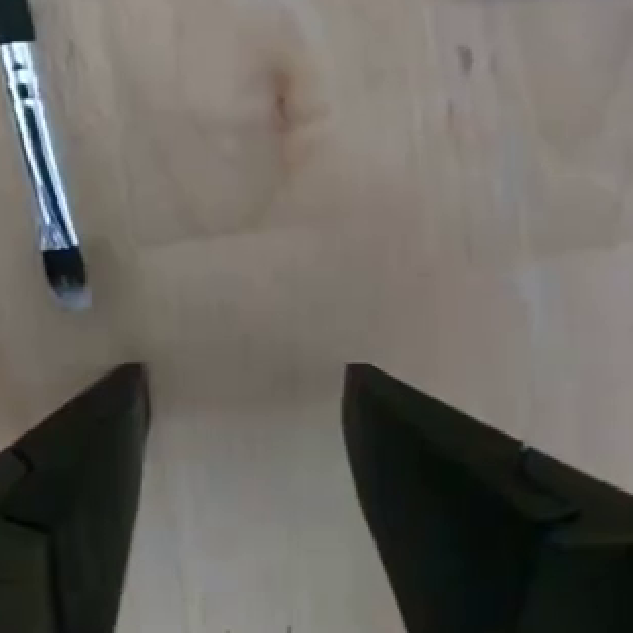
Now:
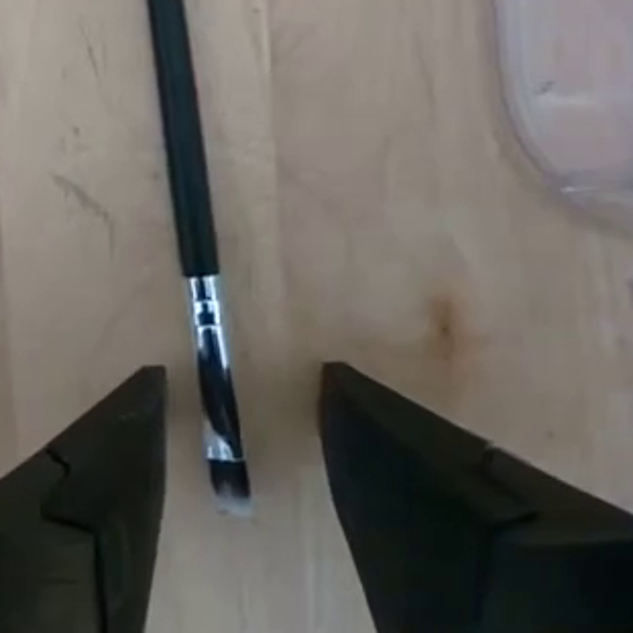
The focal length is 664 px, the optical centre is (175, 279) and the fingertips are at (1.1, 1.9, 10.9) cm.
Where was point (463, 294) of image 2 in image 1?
[299, 65]
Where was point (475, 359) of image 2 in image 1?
[313, 132]
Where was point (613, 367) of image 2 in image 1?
[444, 135]
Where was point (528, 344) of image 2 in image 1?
[365, 117]
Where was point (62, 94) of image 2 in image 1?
out of view
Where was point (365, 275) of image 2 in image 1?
[198, 49]
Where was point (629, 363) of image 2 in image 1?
[459, 130]
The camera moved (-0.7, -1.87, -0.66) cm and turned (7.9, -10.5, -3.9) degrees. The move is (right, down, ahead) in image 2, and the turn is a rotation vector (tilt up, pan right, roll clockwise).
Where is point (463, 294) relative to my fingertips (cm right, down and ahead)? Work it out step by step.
In image 1: (299, 65)
Lens distortion: small
With the camera's turn undone = (299, 65) rotated by (-7.9, 10.5, 3.9) degrees = (436, 167)
Parallax in y = 167 - 294 = -127 px
Pixels from centre = 167 - 279 = -112 px
Depth = (focal length * move down - pixels from centre * move ahead) / parallax = (664 * (-1.87) - (-112) * (-0.66)) / (-127) = (-1241.68 - 73.92) / (-127) = -1315.6 / (-127) = 10.4 cm
Right of the camera = (x - centre x) * depth / focal length = (463 - 175) * 10.4 / 664 = 4.5 cm
Down from the camera = (y - centre y) * depth / focal length = (294 - 279) * 10.4 / 664 = 0.2 cm
From the fingertips = (right, down, depth) - fingertips = (4.5, 0.2, 10.4) - (1.1, 1.9, 10.9) = (3.4, -1.7, -0.5) cm
Between the fingers? maybe
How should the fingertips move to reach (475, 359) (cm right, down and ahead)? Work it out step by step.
In image 1: (313, 132)
Lens distortion: small
With the camera's turn undone = (313, 132) rotated by (-7.9, 10.5, 3.9) degrees = (449, 235)
Parallax in y = 235 - 359 = -124 px
Pixels from centre = 235 - 279 = -44 px
Depth = (focal length * move down - pixels from centre * move ahead) / parallax = (664 * (-1.87) - (-44) * (-0.66)) / (-124) = (-1241.68 - 29.04) / (-124) = -1270.72 / (-124) = 10.2 cm
Right of the camera = (x - centre x) * depth / focal length = (475 - 175) * 10.2 / 664 = 4.6 cm
Down from the camera = (y - centre y) * depth / focal length = (359 - 279) * 10.2 / 664 = 1.2 cm
From the fingertips = (right, down, depth) - fingertips = (4.6, 1.2, 10.2) - (1.1, 1.9, 10.9) = (3.5, -0.7, -0.7) cm
Between the fingers? maybe
